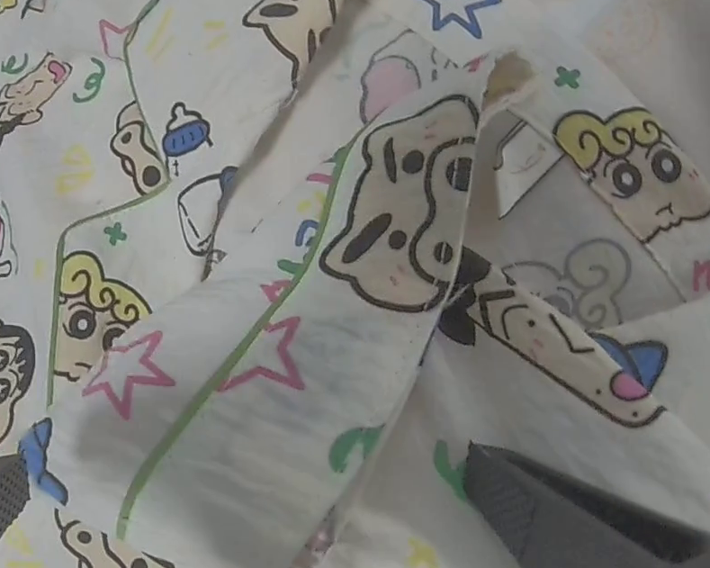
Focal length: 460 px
Relative to the camera, the spot at pixel (x=268, y=184) sits at a depth of 14.4 centimeters.
Measured from the camera, the spot at pixel (x=94, y=301) is 13.4 centimeters away.
From where the picture was taken, the spot at pixel (x=401, y=9) is about 14.1 centimeters away.
When the spot at pixel (x=50, y=541) and the spot at pixel (x=68, y=12) are compared by distance to the camera, the closer is the spot at pixel (x=50, y=541).
The depth of the spot at pixel (x=110, y=218) is 14.5 centimeters.
The distance separating the spot at pixel (x=611, y=37) and the spot at pixel (x=110, y=218) is roughly 17.8 centimeters.
